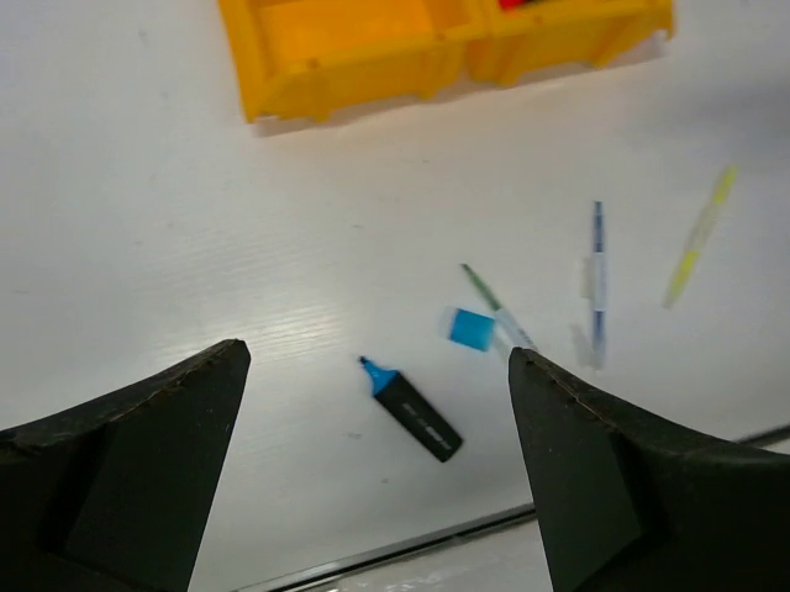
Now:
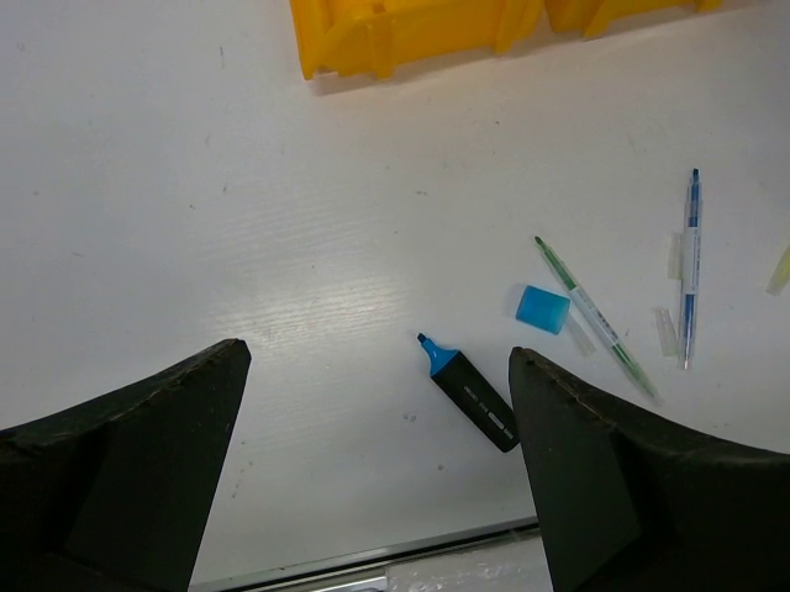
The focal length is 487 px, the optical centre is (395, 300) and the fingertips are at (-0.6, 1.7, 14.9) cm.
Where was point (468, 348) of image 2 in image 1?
[406, 368]
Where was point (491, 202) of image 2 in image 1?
[422, 234]
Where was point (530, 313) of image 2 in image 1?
[460, 334]
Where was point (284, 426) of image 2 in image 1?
[235, 450]
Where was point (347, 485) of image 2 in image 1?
[298, 504]
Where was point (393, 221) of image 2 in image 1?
[332, 253]
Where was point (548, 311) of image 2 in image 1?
[477, 331]
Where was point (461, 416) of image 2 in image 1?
[403, 431]
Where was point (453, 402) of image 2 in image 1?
[395, 419]
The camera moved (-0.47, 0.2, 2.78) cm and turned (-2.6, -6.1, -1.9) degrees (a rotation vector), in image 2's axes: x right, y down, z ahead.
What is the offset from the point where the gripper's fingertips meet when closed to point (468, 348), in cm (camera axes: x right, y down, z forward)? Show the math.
Match in image 1: (406, 368)
Lens distortion: small
With the camera's turn undone = (406, 368) rotated by (2.6, 6.1, 1.9) degrees = (456, 347)
Parallax in x = 456 - 468 = -12 px
Pixels from centre = 456 - 395 = 61 px
Depth = (focal length · move right - pixels from centre · move ahead) / parallax = (487 · (-0.47) - 61 · 2.78) / (-12) = (-228.89 - 169.58) / (-12) = -398.47 / (-12) = 33.2 cm
Right of the camera = (x - centre x) · depth / focal length = (468 - 395) · 33.2 / 487 = 5.0 cm
Down from the camera = (y - centre y) · depth / focal length = (348 - 300) · 33.2 / 487 = 3.3 cm
Offset = (right, down, depth) - fingertips = (5.0, 3.3, 33.2) - (-0.6, 1.7, 14.9) = (5.6, 1.6, 18.3) cm
Would the fingertips close on that exact spot? no
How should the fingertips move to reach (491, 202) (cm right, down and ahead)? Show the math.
Match in image 1: (422, 234)
Lens distortion: small, but there's too little parallax to triangulate reliably
Depth ≈ 35.1 cm
Right of the camera = (x - centre x) · depth / focal length = (491 - 395) · 35.1 / 487 = 6.9 cm
Down from the camera = (y - centre y) · depth / focal length = (202 - 300) · 35.1 / 487 = -7.1 cm
Offset = (right, down, depth) - fingertips = (6.9, -7.1, 35.1) - (-0.6, 1.7, 14.9) = (7.5, -8.8, 20.2) cm
Would the fingertips close on that exact spot? no
